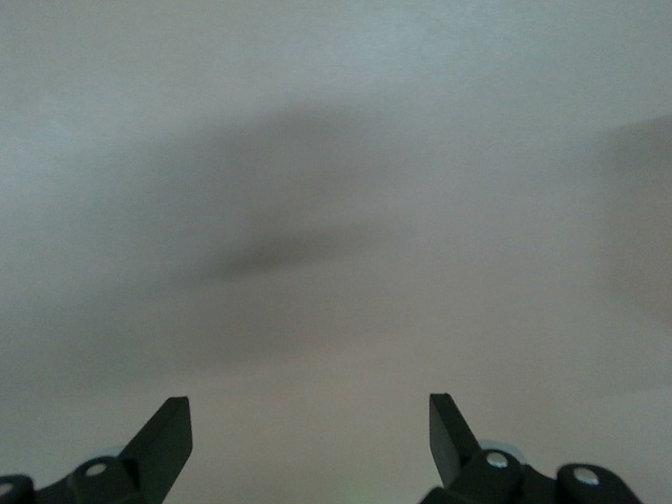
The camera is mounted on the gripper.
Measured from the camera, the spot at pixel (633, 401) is 51.1 cm away.
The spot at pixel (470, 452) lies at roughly 11.3 cm from the camera.
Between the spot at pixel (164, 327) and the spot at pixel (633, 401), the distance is 58.6 cm.
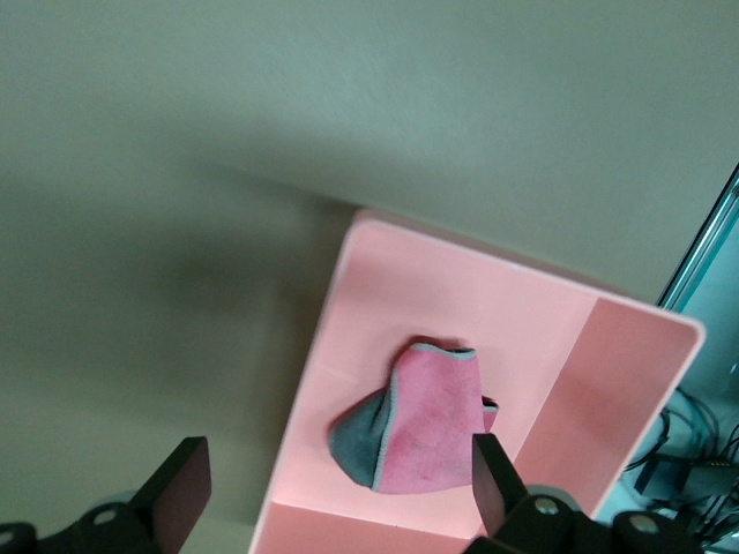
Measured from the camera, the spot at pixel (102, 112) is 31.3 cm away.
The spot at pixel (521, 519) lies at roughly 10.0 cm from the camera.
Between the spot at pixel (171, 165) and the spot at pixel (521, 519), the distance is 32.3 cm.
